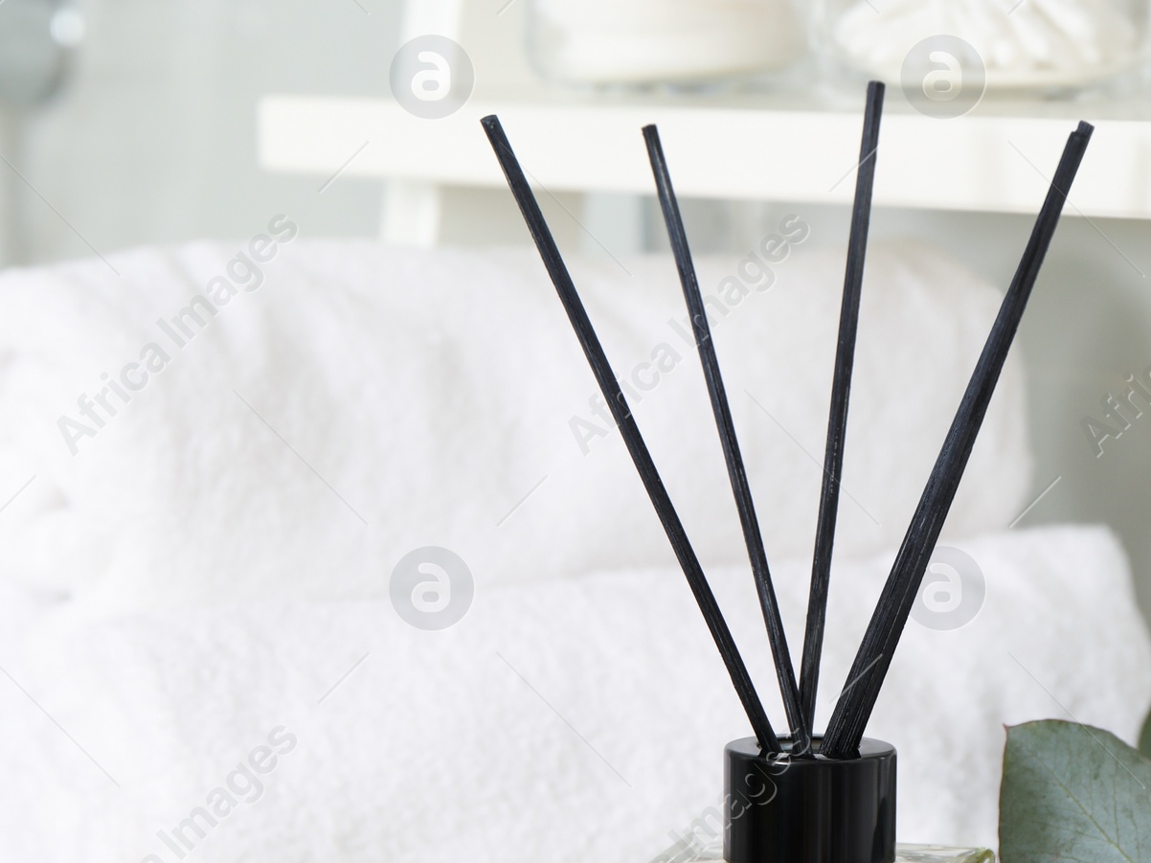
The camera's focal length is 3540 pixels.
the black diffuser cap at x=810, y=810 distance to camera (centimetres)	64.9
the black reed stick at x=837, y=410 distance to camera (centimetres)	68.6
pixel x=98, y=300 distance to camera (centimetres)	76.1
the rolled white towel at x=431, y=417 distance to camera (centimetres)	79.3
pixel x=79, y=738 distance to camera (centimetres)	73.0
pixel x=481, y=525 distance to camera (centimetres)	80.2
